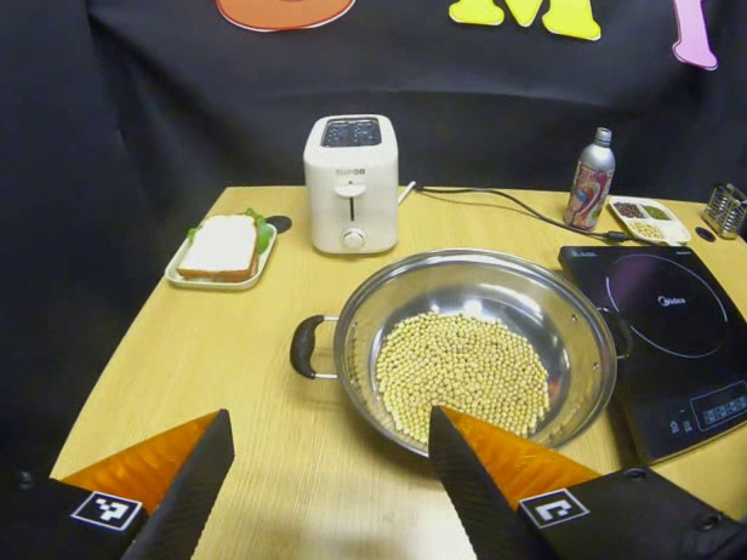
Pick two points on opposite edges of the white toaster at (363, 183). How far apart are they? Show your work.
Physical size ≈ 10.9 cm
Edge pixels: (307, 186), (397, 182)
Apparent size = √((397 - 307)² + (186 - 182)²) = 90 px
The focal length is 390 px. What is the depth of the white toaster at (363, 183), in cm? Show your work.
Distance from the camera = focal length · physical size / apparent size = 390 · 10.9 / 90 = 47.2 cm
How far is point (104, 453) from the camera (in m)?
0.274
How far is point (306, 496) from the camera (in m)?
0.253
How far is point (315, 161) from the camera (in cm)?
44.7
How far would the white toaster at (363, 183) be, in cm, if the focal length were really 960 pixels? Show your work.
Distance from the camera = focal length · physical size / apparent size = 960 · 10.9 / 90 = 116.3 cm
